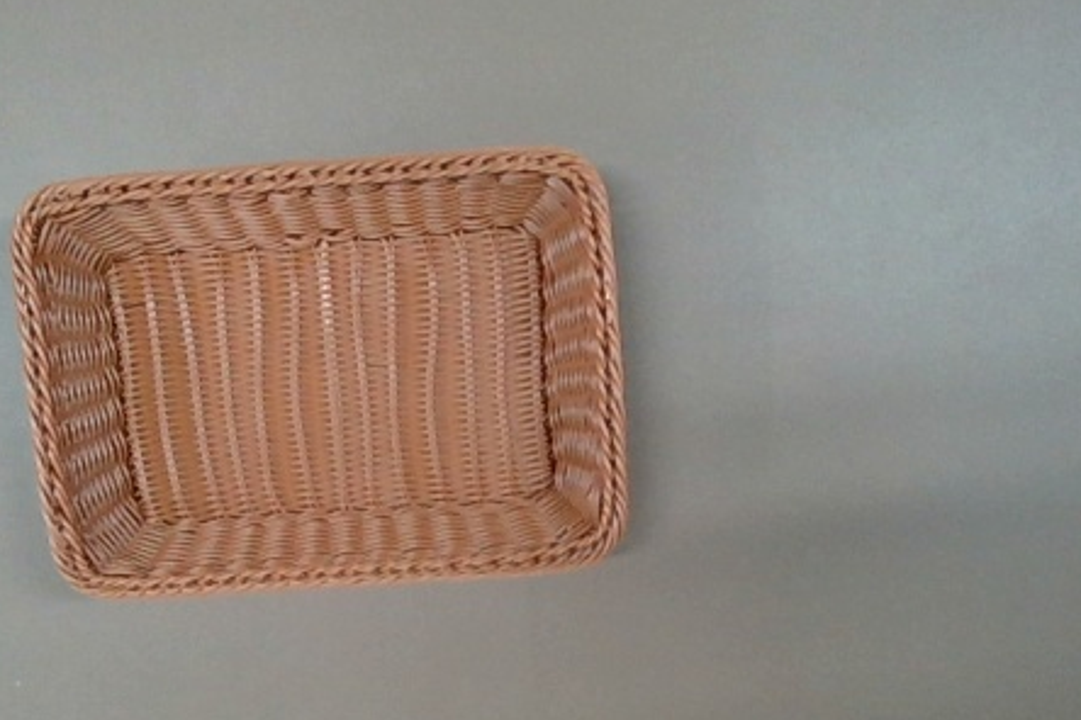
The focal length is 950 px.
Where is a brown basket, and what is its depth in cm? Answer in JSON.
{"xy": [325, 370], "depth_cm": 60.5}
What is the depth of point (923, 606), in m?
0.631
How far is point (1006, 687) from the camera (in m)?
0.638
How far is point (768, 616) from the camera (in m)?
0.631
